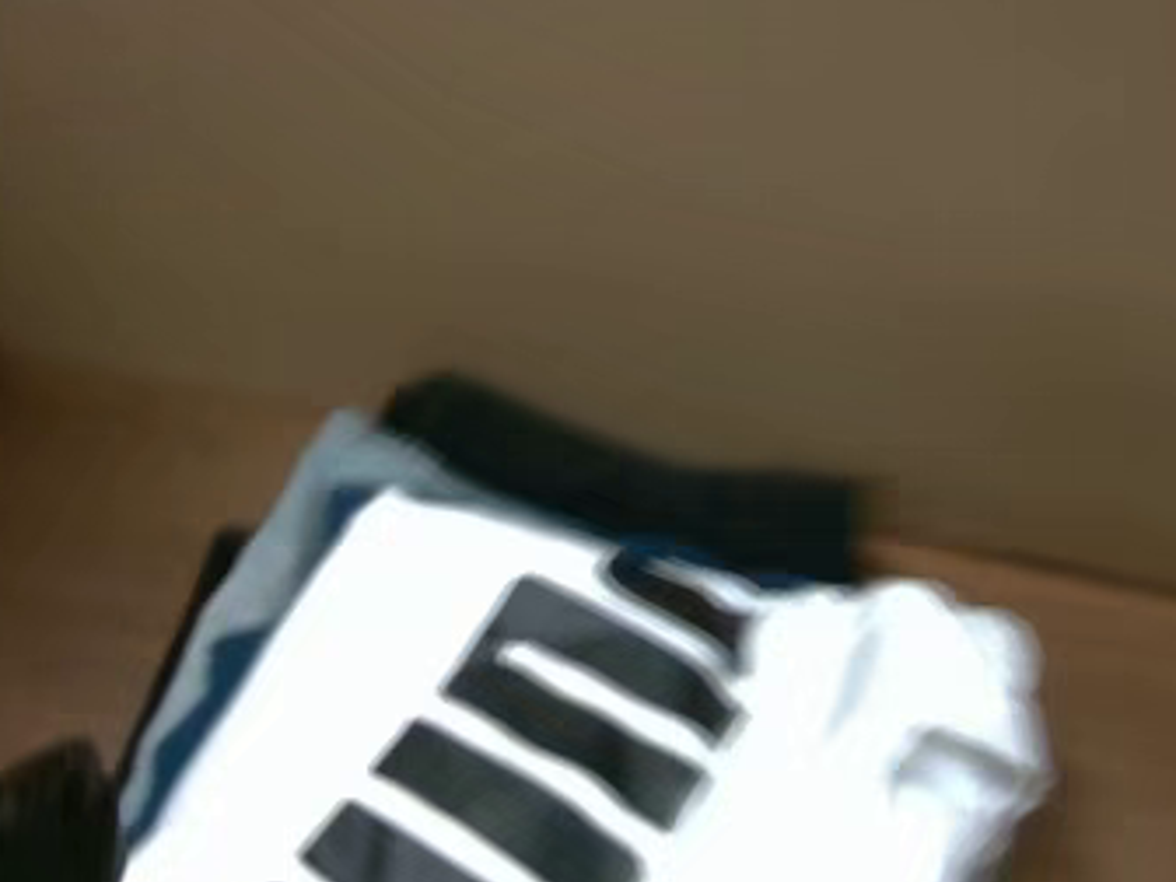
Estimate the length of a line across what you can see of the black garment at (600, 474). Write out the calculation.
Physical span ≈ 21.4 cm
Edge pixels: (382, 415), (855, 543)
Span in pixels = √((855 − 382)² + (543 − 415)²) = 490 px
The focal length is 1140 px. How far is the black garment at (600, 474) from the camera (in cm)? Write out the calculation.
Depth = focal length × physical span / span in pixels = 1140 × 21.4 / 490 = 49.8 cm
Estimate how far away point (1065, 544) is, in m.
0.493
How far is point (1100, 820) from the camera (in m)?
0.438
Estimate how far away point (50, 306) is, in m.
0.537
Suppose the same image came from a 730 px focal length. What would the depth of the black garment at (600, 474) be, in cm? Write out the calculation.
Depth = focal length × physical span / span in pixels = 730 × 21.4 / 490 = 31.9 cm
